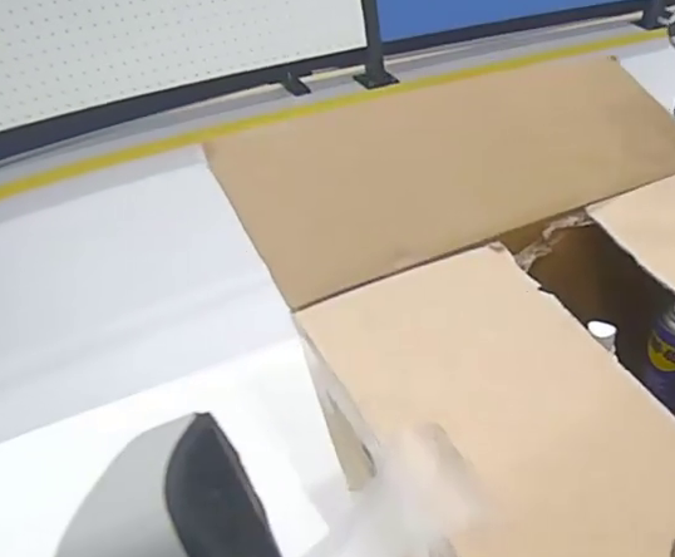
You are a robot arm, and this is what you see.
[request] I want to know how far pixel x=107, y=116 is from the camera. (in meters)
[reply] 2.40 metres
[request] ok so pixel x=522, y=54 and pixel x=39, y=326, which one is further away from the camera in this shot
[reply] pixel x=522, y=54
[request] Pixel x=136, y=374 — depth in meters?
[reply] 1.51 metres
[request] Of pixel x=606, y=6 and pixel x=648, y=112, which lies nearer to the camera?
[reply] pixel x=648, y=112
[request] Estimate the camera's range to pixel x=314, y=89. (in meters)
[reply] 2.60 metres
